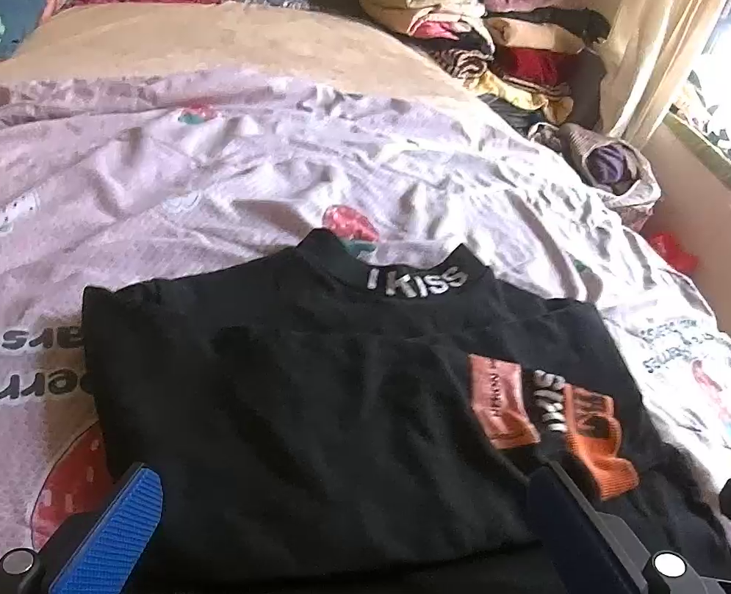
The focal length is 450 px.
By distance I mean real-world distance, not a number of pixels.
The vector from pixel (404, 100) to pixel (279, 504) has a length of 616 mm.
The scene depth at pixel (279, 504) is 172 mm.
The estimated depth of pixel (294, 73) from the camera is 748 mm.
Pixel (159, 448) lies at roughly 171 mm from the camera.
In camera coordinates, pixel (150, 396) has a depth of 191 mm.
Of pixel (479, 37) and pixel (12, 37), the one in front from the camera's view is pixel (12, 37).
